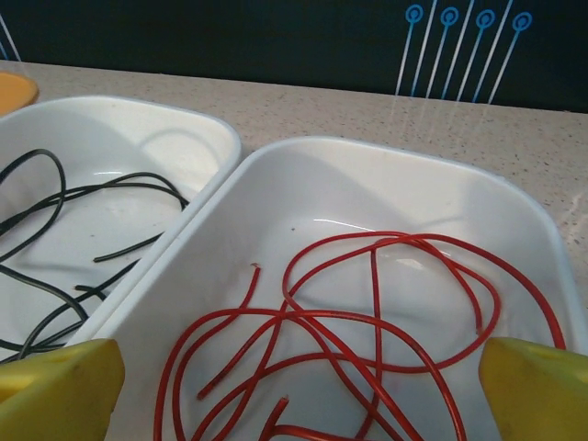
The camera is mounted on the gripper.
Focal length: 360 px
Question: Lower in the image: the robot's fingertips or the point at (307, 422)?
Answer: the point at (307, 422)

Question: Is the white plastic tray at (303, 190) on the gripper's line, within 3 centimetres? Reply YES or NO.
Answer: YES

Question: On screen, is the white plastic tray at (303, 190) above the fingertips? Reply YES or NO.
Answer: YES

